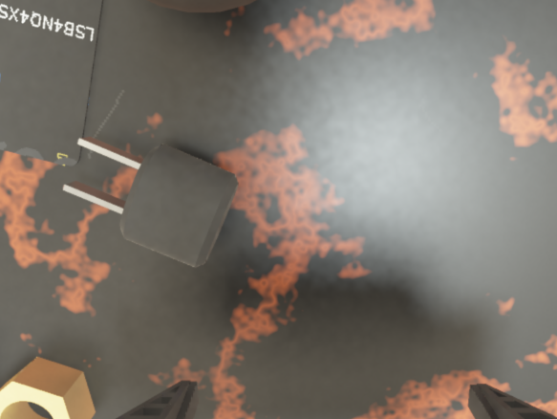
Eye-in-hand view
Can you tell how far the plug seen at (167, 201) is from the camera, in mm? 111
Camera distance of the nut seen at (47, 391), in mm? 132
please estimate depth for the spot at pixel (433, 81)
I need it in mm. 123
I'd like the distance from the camera to the spot at pixel (368, 73). I need it in mm. 123
From the nut seen at (47, 391), how far is the plug seen at (167, 201), in mm? 71
what is distance of the spot at pixel (539, 352) to the camera
I need it in mm. 139
Find the depth of the spot at pixel (496, 22). I need it in mm. 119
